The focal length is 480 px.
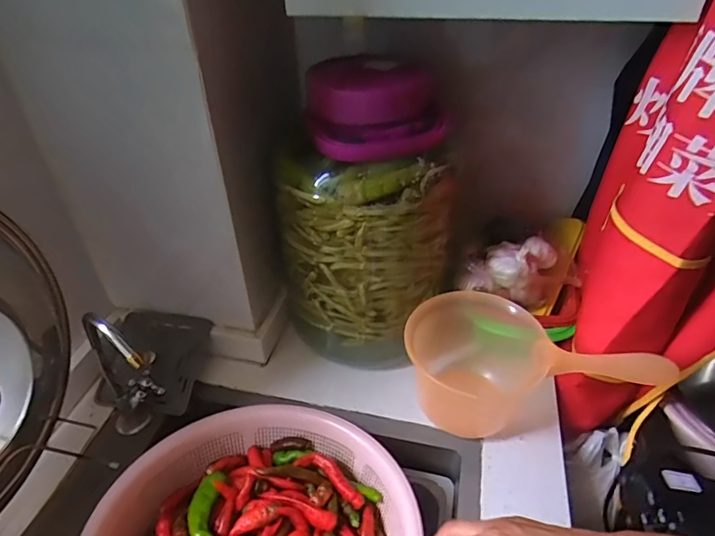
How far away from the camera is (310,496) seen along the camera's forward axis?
0.539 m

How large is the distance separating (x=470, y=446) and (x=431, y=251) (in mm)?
232

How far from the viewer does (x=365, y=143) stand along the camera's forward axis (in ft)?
1.503

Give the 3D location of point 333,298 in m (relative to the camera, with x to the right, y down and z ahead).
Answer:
(-0.028, 0.036, 0.561)

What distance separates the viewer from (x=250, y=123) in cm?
47.0

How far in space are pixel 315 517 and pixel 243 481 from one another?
0.311 feet

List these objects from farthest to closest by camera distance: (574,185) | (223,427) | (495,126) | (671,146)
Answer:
(574,185), (495,126), (223,427), (671,146)

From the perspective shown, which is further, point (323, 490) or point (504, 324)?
point (504, 324)

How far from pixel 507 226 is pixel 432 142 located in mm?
278

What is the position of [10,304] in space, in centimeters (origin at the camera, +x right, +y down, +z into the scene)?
(-32.6, 3.4, 44.9)

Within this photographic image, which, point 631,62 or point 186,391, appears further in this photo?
point 186,391

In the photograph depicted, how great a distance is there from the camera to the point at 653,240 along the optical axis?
44.9cm

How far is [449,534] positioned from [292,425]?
0.864 ft

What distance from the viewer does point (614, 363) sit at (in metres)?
0.494

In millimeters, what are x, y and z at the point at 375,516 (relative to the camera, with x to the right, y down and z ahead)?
(20, 274, 524)

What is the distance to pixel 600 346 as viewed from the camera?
526 millimetres

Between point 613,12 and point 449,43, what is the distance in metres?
0.149

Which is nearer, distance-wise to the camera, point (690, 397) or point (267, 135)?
point (267, 135)

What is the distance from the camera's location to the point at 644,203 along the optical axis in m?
0.447

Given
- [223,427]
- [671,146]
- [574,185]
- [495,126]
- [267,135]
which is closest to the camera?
[671,146]

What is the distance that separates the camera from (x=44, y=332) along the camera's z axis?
1.586 feet

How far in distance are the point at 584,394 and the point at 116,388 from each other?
1.841 feet

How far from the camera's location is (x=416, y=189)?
1.564 ft
